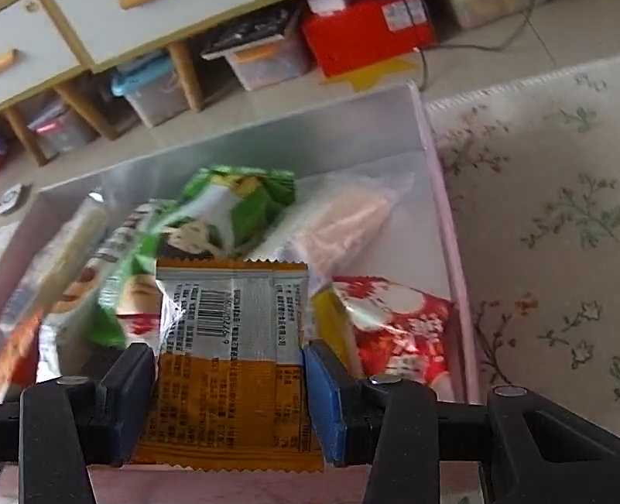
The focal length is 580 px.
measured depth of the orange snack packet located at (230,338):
13.7 centimeters
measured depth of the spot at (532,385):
20.3 centimeters
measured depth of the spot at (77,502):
6.0 centimeters
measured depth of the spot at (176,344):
13.5 centimeters
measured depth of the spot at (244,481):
18.2 centimeters
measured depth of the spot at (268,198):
27.7 centimeters
